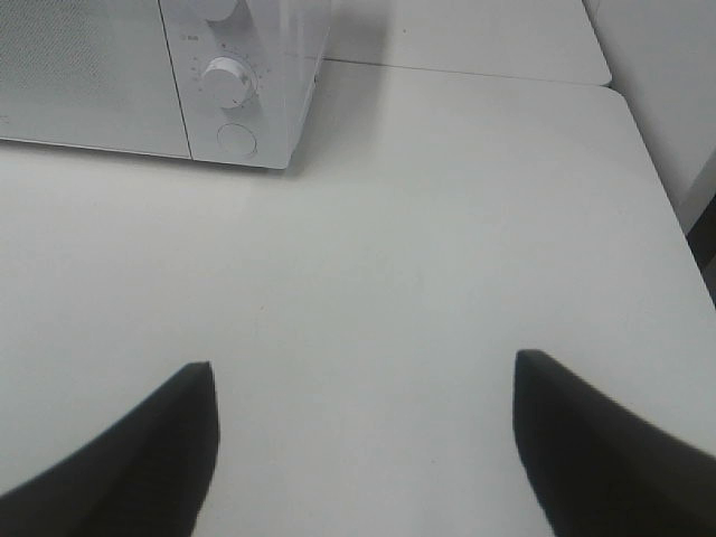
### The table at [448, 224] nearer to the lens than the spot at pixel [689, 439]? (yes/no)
no

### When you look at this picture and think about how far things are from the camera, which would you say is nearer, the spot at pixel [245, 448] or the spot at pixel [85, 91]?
the spot at pixel [245, 448]

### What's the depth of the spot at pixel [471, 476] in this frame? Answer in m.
0.361 m

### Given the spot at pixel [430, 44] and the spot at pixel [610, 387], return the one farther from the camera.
the spot at pixel [430, 44]

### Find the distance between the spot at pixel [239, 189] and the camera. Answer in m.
0.539 m

